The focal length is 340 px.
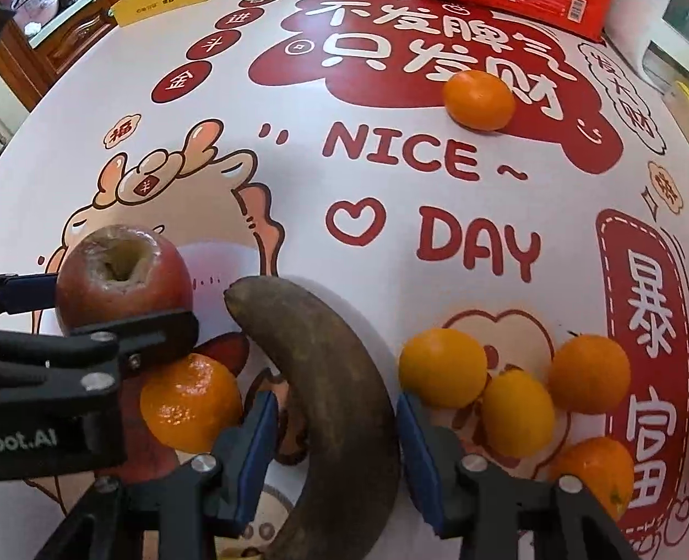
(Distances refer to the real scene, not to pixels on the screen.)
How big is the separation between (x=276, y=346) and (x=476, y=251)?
0.357ft

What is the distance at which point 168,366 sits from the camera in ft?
0.366

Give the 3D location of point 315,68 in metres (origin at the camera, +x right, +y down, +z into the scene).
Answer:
(-0.021, -0.167, 0.227)

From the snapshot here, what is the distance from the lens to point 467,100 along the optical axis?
17.5 centimetres

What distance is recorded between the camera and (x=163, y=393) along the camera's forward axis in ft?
0.347

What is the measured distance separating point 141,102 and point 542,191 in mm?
321

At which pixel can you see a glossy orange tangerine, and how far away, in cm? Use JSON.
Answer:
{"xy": [191, 403], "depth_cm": 10.6}

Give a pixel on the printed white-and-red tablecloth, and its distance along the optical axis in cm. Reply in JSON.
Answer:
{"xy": [390, 197], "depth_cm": 17.5}

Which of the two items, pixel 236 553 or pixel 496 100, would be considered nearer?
pixel 236 553

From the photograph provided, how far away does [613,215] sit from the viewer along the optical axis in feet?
0.569

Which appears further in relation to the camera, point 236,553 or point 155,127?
point 155,127

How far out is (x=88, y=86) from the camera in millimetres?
265

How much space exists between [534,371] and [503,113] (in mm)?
151

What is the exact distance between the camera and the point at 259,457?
0.081m

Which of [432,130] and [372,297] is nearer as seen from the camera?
[372,297]

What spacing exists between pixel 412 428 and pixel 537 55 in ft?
1.228

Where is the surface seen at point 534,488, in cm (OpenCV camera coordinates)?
(4.8, 5.0, 6.2)

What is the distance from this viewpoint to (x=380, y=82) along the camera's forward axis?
21.7 cm

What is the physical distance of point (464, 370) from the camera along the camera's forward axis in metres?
0.115
